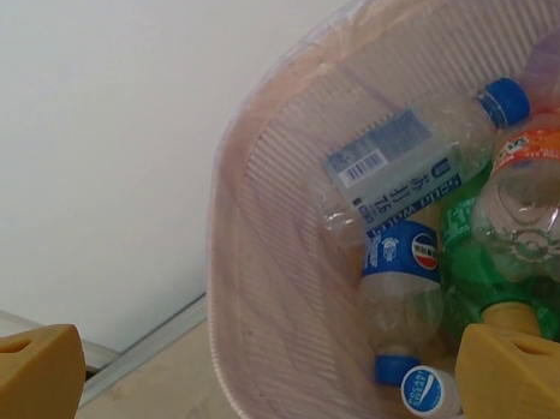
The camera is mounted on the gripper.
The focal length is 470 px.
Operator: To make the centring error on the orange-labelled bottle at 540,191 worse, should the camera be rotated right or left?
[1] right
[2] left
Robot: 2
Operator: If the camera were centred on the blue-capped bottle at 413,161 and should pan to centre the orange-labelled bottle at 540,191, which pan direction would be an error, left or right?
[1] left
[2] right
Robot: 1
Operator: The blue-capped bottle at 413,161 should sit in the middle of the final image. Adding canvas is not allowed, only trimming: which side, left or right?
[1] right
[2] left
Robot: 2
